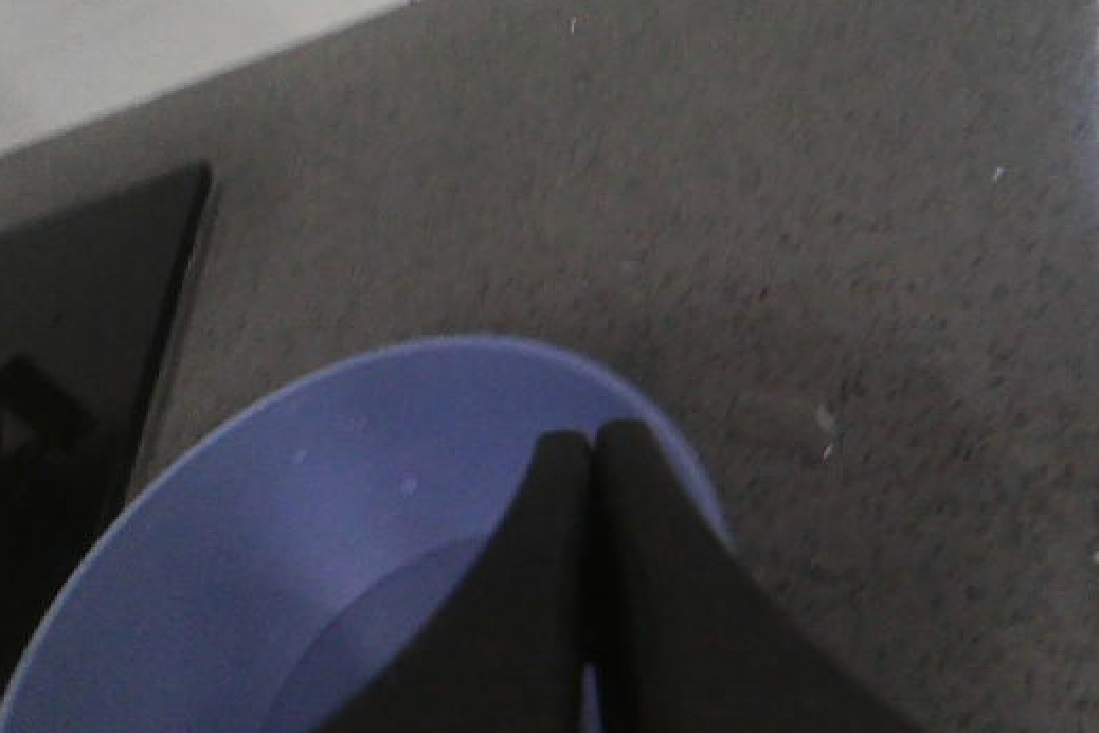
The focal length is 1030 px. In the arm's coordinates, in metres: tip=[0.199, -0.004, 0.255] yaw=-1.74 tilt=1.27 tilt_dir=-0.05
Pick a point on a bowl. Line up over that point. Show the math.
Bowl: at (337, 541)
Going straight down, the gripper lands: below the picture
Offset right in the picture ≈ -0.108 m
Offset up in the picture ≈ 0.083 m
Picture right, in the arm's axes = (cos(yaw), sin(yaw)) = (cos(-1.74), sin(-1.74)) = (-0.168, -0.986)
Picture up, in the arm's axes = (-sin(yaw), cos(yaw)) = (0.986, -0.168)
Move = offset right × picture right + offset up × picture up = -0.108 × (-0.168, -0.986) + 0.083 × (0.986, -0.168) = (0.100, 0.093) m
Goal = tip + move = (0.199, -0.004) + (0.100, 0.093) = (0.299, 0.089) m
Length of the move = √(0.100² + 0.093²) = 0.137 m
Already lined up (within 0.02 m)? 0.137 ≥ 0.02, so no
